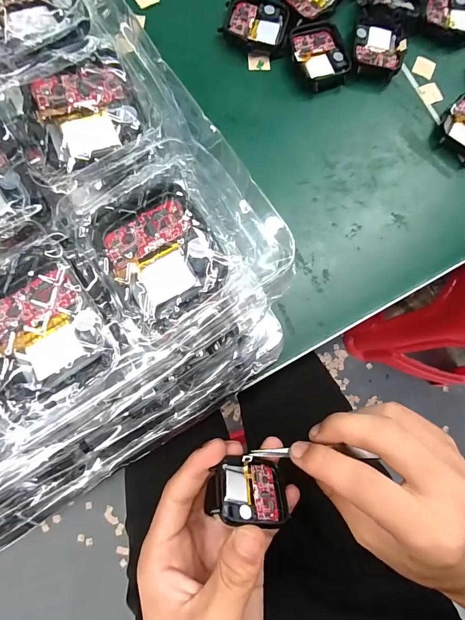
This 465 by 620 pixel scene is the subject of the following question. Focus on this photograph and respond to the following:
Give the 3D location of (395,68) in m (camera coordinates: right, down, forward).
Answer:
(0.115, -0.171, 0.237)

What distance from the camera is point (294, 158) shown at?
0.762ft

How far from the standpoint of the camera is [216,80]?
0.768 feet

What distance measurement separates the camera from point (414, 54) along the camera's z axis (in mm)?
250

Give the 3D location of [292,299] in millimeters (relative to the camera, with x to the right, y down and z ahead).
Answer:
(39, -7, 218)

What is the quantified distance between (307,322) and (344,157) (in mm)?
121

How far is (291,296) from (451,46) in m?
0.236

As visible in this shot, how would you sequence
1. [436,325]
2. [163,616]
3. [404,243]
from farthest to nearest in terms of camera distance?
[436,325]
[404,243]
[163,616]

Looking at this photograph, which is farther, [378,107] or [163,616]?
[378,107]

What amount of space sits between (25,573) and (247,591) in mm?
907

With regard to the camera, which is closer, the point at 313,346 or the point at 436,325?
the point at 313,346

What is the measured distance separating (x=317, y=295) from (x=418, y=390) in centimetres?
90.1

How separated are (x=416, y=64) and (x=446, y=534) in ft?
1.005

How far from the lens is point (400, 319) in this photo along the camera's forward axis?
791mm

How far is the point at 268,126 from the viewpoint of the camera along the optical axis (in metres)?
0.234

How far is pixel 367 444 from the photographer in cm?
18.1

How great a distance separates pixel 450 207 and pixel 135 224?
0.225 m

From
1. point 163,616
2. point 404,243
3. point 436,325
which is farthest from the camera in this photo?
point 436,325

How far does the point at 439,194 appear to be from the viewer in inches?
9.25

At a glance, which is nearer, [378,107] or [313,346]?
[313,346]

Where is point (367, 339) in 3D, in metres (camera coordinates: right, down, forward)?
(0.366, 0.079, 0.906)

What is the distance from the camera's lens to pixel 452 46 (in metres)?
0.257

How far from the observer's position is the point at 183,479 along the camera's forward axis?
0.198 meters
